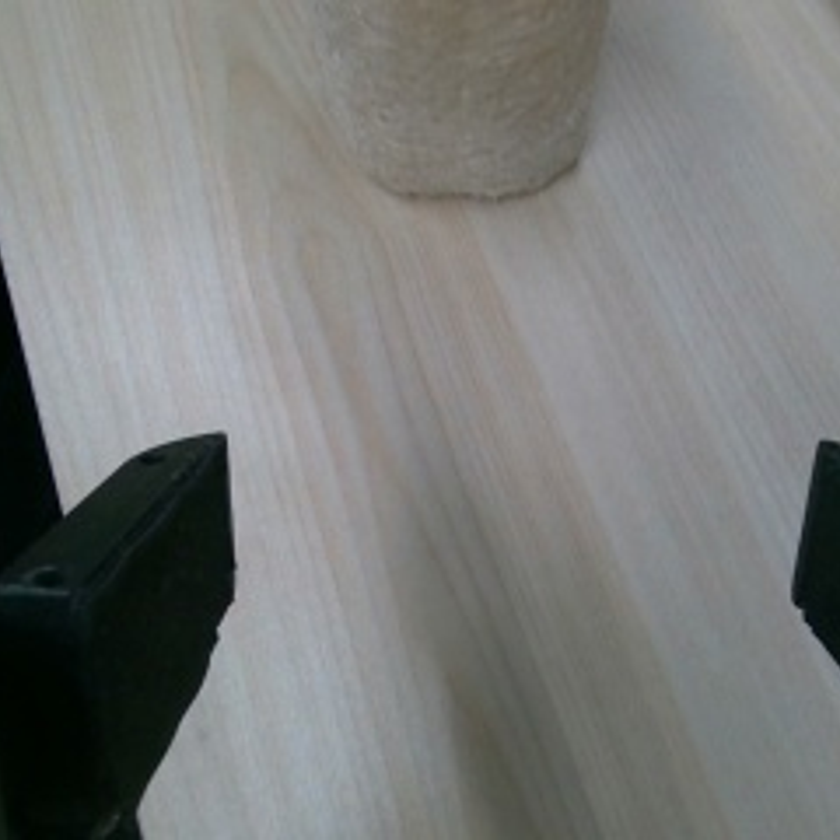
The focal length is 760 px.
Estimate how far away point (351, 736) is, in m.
0.15
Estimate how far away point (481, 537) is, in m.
0.16
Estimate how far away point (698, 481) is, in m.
0.16
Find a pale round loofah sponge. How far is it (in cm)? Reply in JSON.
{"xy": [460, 78], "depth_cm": 13.9}
